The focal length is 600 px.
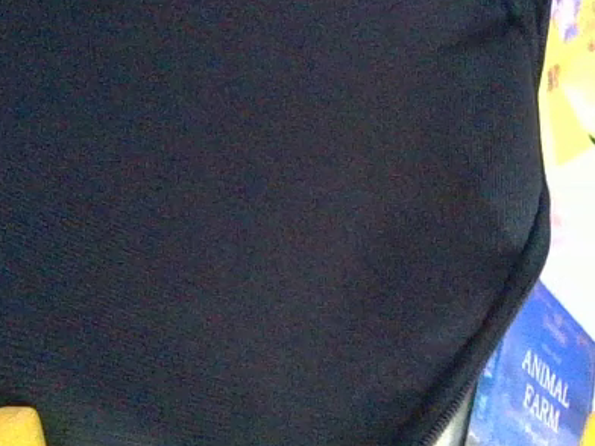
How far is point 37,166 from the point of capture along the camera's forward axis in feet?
0.370

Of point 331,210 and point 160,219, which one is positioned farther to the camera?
point 331,210

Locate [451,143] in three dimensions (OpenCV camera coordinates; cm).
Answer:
(5.3, -2.7, 20.4)

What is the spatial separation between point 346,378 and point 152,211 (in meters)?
0.069

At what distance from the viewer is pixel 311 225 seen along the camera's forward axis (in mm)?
157

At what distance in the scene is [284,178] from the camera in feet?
0.500

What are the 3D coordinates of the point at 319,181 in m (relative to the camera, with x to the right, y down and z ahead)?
(0.006, -0.011, 0.161)

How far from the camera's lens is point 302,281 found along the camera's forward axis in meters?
0.152

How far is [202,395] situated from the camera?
127mm

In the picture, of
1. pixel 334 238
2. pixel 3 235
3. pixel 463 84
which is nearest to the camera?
pixel 3 235

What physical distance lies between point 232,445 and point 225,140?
0.225 ft

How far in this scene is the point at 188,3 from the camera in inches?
5.47

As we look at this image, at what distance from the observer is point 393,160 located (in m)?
0.183

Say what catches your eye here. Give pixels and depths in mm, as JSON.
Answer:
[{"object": "blue book", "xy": [524, 445], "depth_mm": 337}]

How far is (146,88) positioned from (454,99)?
0.119 m

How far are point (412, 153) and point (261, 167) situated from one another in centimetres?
6.2

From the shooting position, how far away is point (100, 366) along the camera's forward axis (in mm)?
113

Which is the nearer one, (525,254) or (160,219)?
(160,219)
